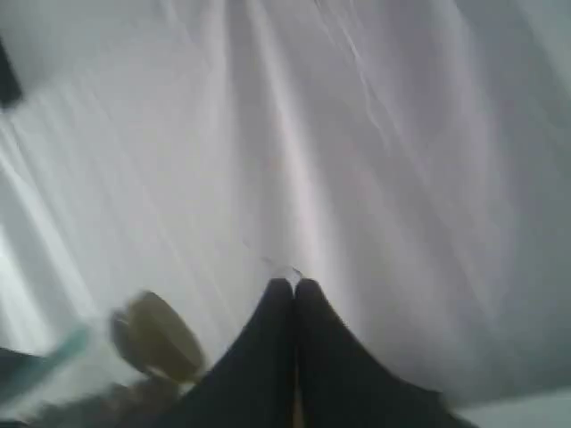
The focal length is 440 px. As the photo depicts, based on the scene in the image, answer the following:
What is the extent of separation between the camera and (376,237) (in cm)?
73.9

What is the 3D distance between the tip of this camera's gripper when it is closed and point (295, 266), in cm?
68.2

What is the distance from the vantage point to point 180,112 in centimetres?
80.0

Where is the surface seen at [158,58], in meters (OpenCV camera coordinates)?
(-0.227, -0.245, 0.795)

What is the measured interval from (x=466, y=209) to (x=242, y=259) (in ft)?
1.311

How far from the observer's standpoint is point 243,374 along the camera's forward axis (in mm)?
73

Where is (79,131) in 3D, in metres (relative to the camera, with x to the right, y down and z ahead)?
(-0.409, -0.126, 0.885)

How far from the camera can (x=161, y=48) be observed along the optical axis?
790 mm

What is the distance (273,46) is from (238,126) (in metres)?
0.145

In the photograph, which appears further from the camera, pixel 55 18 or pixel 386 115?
pixel 55 18

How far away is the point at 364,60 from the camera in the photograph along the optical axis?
683mm

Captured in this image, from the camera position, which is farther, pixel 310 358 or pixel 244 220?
pixel 244 220

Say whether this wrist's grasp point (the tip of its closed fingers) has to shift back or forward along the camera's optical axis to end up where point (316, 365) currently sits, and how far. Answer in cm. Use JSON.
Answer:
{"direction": "back", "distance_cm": 4.0}

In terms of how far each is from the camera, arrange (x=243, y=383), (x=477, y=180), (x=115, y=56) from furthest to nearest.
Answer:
(x=115, y=56), (x=477, y=180), (x=243, y=383)

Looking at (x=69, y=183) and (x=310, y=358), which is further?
(x=69, y=183)

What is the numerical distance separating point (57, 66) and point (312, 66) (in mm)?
520

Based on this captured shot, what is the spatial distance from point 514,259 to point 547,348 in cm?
15.3

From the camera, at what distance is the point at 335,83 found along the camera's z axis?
0.705m

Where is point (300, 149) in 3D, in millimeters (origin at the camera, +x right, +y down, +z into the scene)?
(26, -77, 750)

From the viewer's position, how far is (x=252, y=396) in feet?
0.215

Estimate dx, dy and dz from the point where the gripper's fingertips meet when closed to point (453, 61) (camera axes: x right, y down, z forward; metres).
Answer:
(0.244, -0.224, 0.520)

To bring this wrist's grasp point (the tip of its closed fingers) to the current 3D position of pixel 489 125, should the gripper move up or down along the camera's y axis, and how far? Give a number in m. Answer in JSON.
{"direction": "up", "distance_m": 0.133}

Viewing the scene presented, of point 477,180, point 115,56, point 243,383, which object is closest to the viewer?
point 243,383

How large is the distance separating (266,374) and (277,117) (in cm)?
69.7

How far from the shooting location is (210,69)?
76.8cm

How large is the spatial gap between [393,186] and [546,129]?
0.224 m

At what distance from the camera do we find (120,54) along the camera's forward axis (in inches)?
32.27
